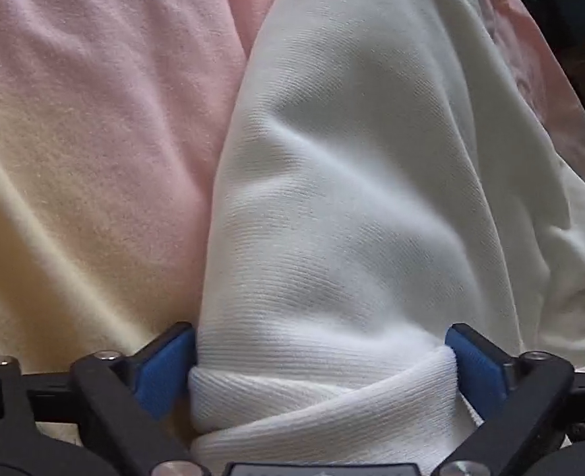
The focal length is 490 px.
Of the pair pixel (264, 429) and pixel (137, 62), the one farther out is pixel (137, 62).
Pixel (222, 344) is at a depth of 13 centimeters.
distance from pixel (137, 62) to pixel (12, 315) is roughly 10 centimeters
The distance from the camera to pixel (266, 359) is 13 centimeters.
